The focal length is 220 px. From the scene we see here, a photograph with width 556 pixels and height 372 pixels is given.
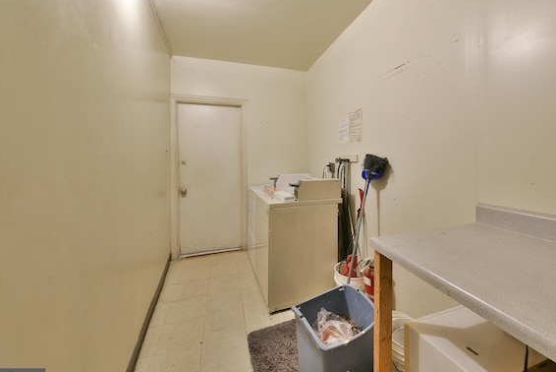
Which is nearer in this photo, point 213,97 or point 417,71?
point 417,71

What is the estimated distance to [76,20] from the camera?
0.83 metres

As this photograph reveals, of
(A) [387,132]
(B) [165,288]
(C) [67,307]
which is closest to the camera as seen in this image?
(C) [67,307]

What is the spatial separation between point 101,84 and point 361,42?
5.92 feet

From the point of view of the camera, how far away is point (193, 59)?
266 centimetres

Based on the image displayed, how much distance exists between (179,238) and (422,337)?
269cm

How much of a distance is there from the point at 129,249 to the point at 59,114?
834 millimetres

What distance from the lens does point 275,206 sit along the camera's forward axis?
5.64 feet

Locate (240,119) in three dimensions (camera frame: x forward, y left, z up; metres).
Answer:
(2.88, 0.47, 0.85)

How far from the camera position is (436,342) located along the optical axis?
640mm

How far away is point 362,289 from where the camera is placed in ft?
5.09

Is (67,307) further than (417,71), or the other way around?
(417,71)

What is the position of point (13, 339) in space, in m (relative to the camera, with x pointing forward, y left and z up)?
(0.57, 0.61, -0.35)

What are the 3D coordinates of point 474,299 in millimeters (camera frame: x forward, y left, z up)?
(424, -393, -225)

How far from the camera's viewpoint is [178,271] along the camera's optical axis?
252 cm

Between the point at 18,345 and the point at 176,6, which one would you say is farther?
the point at 176,6

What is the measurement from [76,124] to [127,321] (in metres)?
1.05

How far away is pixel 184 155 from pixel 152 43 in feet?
3.92

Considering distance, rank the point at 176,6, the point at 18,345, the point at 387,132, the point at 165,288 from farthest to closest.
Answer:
the point at 165,288 → the point at 176,6 → the point at 387,132 → the point at 18,345

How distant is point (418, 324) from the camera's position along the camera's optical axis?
0.73 meters

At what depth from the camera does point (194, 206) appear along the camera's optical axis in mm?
2848

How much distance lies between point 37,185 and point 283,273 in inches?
58.7

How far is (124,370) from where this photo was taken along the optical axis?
4.02ft
